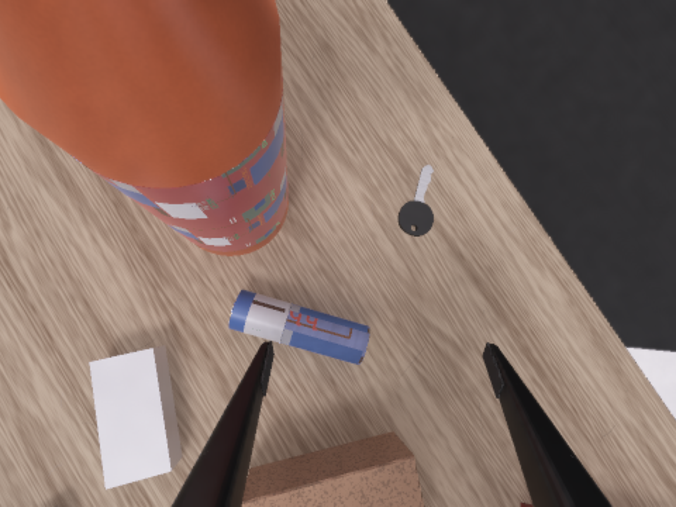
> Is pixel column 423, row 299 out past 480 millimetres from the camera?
No
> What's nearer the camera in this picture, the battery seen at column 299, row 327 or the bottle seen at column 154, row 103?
The bottle
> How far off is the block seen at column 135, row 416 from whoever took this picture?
176 millimetres
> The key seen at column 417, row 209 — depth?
224 millimetres
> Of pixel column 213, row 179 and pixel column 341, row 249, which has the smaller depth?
Pixel column 213, row 179
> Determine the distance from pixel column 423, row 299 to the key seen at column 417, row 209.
54 millimetres
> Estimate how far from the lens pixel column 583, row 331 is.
228 millimetres
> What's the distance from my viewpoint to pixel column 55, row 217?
203 millimetres
